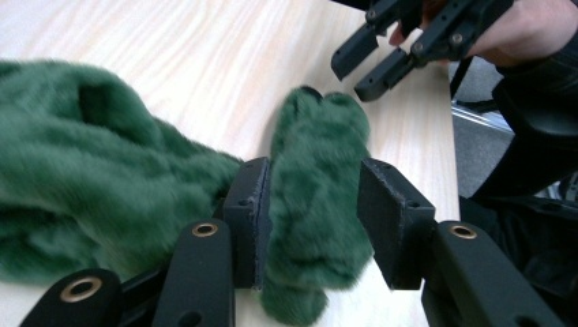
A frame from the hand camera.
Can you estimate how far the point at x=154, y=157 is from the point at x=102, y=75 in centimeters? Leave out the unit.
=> 5.3
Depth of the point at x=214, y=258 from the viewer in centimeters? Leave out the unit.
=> 6.2
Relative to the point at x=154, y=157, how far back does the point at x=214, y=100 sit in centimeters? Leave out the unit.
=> 8.4
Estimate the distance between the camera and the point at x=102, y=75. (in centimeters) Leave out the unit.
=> 15.9
